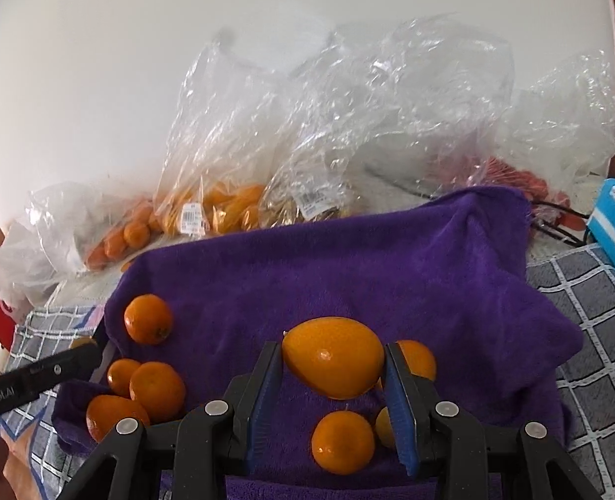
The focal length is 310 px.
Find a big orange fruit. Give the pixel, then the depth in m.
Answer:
(334, 357), 0.099 m

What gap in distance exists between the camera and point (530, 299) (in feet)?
0.445

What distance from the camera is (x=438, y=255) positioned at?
0.710 ft

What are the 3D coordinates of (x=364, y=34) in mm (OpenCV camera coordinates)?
(61, -256, 291)

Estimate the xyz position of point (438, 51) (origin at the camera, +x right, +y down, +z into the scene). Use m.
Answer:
(0.085, -0.137, 0.162)

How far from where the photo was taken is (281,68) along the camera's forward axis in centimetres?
32.6

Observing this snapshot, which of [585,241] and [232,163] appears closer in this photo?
[585,241]

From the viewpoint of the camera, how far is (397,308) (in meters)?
0.204

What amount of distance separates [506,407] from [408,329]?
0.273ft

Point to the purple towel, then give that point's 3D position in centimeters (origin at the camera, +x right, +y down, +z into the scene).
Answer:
(326, 268), at (1.6, 1.5, 25.2)

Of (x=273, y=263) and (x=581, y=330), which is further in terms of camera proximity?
(x=273, y=263)

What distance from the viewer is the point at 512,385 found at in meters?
0.115

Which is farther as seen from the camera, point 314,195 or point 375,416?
point 314,195

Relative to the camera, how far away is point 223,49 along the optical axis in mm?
239

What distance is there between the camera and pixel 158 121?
0.383 meters

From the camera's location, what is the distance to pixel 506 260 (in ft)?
0.636

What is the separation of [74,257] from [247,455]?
429 millimetres

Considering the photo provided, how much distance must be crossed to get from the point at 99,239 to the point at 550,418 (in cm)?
49.2

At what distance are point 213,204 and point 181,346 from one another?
169mm
